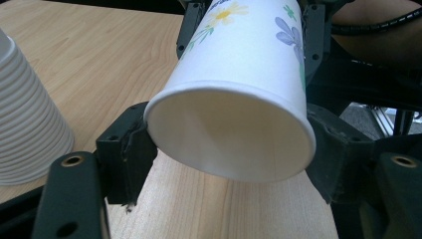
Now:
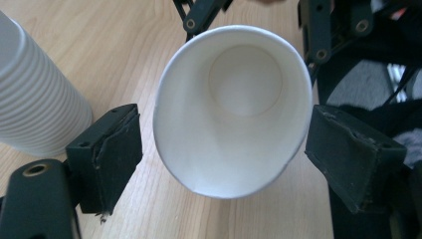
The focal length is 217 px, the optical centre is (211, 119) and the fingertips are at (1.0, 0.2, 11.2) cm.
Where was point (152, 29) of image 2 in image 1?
[147, 69]
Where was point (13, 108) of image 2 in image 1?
out of view
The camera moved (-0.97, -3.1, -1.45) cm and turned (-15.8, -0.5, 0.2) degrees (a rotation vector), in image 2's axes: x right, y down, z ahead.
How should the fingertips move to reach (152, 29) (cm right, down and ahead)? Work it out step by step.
Match in image 1: (147, 69)
Lens distortion: small
Without the rotation = (147, 69) rotated by (15.8, 0.5, -0.2) degrees = (142, 0)
Parallax in y = 0 − 29 = -29 px
Pixels from centre = 0 − 119 = -119 px
Depth = (focal length × move down − pixels from centre × move ahead) / parallax = (217 × (-3.1) − (-119) × (-1.45)) / (-29) = (-672.7 − 172.55) / (-29) = -845.25 / (-29) = 29.1 cm
Right of the camera = (x − centre x) × depth / focal length = (152 − 211) × 29.1 / 217 = -7.9 cm
Down from the camera = (y − centre y) × depth / focal length = (29 − 119) × 29.1 / 217 = -12.1 cm
Offset = (right, down, depth) − fingertips = (-7.9, -12.1, 29.1) − (1.0, 0.2, 11.2) = (-8.9, -12.3, 17.9) cm
Is that point where the fingertips would close? no
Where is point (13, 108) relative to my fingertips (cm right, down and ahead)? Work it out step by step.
Match in image 1: out of view, so can't triangulate
Depth ≈ 14.4 cm
Right of the camera ≈ -13.3 cm
Down from the camera ≈ -0.8 cm
Offset = (right, down, depth) − fingertips = (-13.3, -0.8, 14.4) − (1.0, 0.2, 11.2) = (-14.3, -1.0, 3.2) cm
Is that point where the fingertips would close? no
